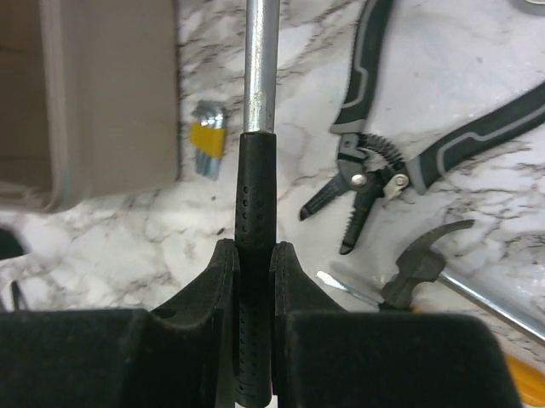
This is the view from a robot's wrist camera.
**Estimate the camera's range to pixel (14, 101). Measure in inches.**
13.4 inches

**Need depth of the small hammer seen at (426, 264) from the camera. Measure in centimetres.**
18.3 centimetres

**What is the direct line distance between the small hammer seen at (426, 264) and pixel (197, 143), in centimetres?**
18.9 centimetres

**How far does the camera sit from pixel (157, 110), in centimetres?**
25.9 centimetres

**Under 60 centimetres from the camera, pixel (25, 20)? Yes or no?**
Yes

